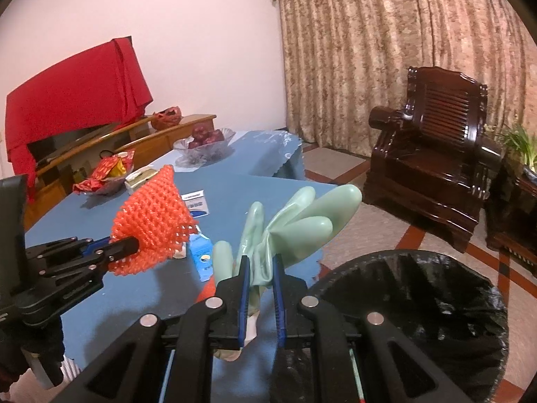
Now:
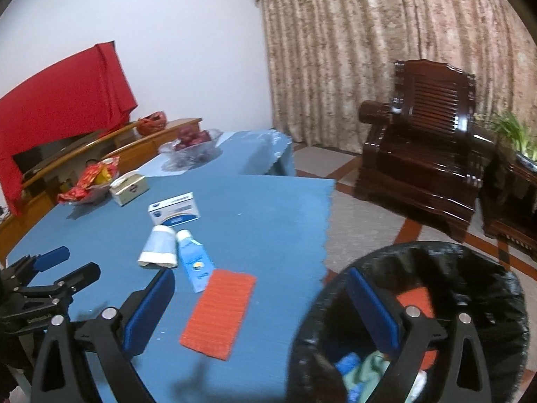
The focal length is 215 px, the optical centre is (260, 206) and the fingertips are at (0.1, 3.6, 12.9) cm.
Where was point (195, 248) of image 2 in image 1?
[204, 242]
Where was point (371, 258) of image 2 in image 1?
[361, 261]
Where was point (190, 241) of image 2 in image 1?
[200, 235]
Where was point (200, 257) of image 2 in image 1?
[208, 251]
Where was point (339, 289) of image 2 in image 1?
[326, 287]
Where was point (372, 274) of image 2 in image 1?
[360, 276]
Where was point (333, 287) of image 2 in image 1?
[323, 284]
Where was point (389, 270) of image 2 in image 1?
[377, 274]
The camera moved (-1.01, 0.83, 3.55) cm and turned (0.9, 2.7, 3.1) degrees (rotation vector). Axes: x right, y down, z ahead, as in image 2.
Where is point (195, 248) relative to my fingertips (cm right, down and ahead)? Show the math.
In image 1: (204, 242)
Lens distortion: small
With the camera's turn undone = (204, 242) rotated by (-0.9, -2.7, -3.1) degrees = (195, 249)
Parallax in y = 249 - 248 = 1 px, too small to triangulate
Depth by eye ≈ 35.9 cm
Right of the camera ≈ -11.4 cm
Down from the camera ≈ 7.4 cm
From the fingertips = (right, down, depth) - fingertips = (-11.4, 7.4, 35.9) - (0.1, 3.6, 12.9) = (-11.5, 3.8, 23.0) cm
Between the fingers? no
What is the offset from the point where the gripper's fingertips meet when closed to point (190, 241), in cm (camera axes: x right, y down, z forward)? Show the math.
In image 1: (200, 235)
Lens distortion: small
With the camera's turn undone = (200, 235) rotated by (-0.9, -2.7, -3.1) degrees = (191, 242)
Parallax in x = 191 - 190 = 1 px, too small to triangulate
Depth by eye ≈ 36.5 cm
Right of the camera ≈ -12.5 cm
Down from the camera ≈ 6.3 cm
From the fingertips = (right, down, depth) - fingertips = (-12.5, 6.3, 36.5) - (0.1, 3.6, 12.9) = (-12.6, 2.7, 23.6) cm
Between the fingers? no
